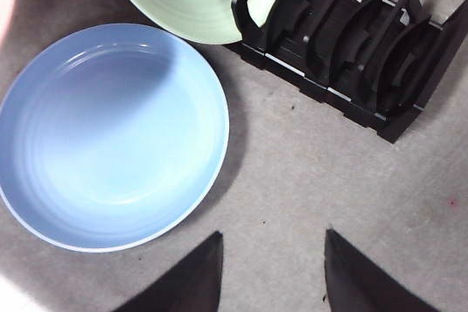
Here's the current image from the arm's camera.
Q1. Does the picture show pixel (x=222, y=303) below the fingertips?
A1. yes

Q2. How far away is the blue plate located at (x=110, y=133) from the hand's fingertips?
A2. 27.3 centimetres

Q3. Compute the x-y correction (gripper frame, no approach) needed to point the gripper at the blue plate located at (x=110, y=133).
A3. left 14.4 centimetres; down 4.2 centimetres

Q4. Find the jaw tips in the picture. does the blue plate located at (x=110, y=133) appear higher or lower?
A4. higher

